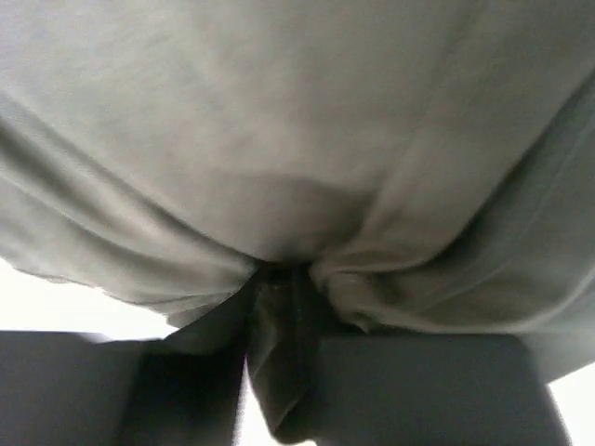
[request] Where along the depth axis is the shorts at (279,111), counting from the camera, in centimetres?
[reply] It's roughly 9.6 centimetres from the lens.
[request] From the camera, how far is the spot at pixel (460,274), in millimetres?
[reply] About 110 millimetres.
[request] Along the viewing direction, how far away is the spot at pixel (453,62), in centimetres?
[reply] Roughly 8.7 centimetres.
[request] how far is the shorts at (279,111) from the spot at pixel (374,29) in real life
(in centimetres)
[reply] Approximately 3.0 centimetres.
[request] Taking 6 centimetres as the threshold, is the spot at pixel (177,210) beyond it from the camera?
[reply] yes
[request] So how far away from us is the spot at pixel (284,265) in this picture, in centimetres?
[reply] That's 12.9 centimetres.
